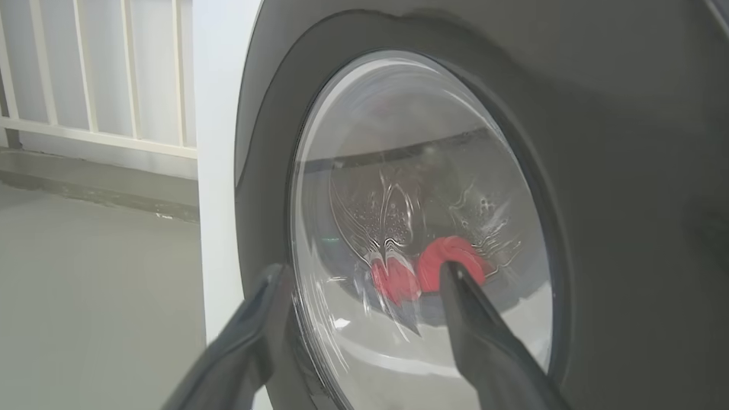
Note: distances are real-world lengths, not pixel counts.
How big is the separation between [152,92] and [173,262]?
23.89 inches

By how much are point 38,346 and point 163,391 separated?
31.8cm

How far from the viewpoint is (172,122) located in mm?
1311

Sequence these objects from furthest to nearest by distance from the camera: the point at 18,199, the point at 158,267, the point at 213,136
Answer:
the point at 18,199 > the point at 158,267 > the point at 213,136

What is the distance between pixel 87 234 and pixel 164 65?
1.987 ft

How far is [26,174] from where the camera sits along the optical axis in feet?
4.24

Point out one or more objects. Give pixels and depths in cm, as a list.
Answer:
- white railing (83, 46): 124.0 cm

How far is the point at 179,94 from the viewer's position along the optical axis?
126.4cm

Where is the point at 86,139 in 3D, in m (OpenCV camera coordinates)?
(-0.991, -0.233, 1.331)

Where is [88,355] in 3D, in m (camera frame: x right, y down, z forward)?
(-0.576, 0.313, 0.736)

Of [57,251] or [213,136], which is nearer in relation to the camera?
[213,136]

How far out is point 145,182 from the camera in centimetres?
135.8

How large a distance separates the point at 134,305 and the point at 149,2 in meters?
0.94

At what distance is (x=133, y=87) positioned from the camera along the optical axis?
50.16 inches

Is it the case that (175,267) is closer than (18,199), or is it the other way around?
(175,267)

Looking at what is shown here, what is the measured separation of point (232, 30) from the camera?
40.3 centimetres

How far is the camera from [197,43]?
411 millimetres

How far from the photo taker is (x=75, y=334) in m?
0.78
